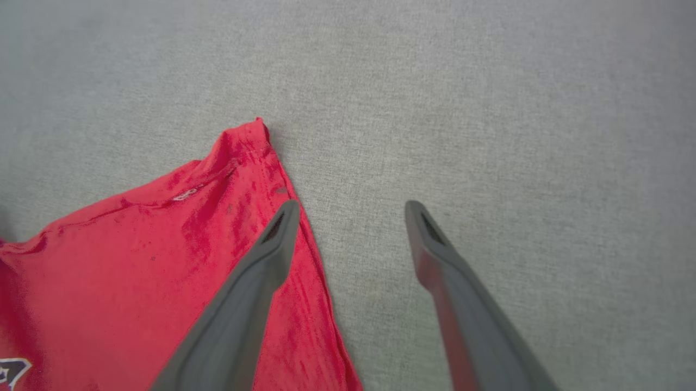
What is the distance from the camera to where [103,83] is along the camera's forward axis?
0.825ft

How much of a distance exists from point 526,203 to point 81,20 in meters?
0.52

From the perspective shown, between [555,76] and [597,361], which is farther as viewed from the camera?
[555,76]

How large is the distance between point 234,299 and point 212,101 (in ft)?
0.67

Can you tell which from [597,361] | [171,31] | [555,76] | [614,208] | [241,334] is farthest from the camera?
[171,31]

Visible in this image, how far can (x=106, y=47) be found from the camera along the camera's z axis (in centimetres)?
27.4

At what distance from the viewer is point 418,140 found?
0.19 meters

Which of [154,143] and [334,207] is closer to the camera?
[334,207]

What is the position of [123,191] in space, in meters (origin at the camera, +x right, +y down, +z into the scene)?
(-0.175, 0.000, 0.204)

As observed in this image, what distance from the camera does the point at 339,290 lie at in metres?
0.16

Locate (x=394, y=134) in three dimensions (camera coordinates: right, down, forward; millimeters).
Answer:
(34, -41, 189)

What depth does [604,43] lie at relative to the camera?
20.3 centimetres

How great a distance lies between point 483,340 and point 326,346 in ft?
0.39

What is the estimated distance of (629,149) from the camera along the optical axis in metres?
0.17

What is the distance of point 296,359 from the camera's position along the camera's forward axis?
0.504 feet

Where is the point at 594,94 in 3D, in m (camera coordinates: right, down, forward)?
(0.183, -0.072, 0.187)

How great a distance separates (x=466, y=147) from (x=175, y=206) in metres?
0.21

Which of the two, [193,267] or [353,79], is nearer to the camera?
[193,267]

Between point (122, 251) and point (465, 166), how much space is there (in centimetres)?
24.9

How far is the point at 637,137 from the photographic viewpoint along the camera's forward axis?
0.571 ft

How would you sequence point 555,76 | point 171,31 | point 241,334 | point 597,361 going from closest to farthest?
point 241,334 < point 597,361 < point 555,76 < point 171,31

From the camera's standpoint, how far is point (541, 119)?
18.3 cm

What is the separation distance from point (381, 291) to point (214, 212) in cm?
12.6
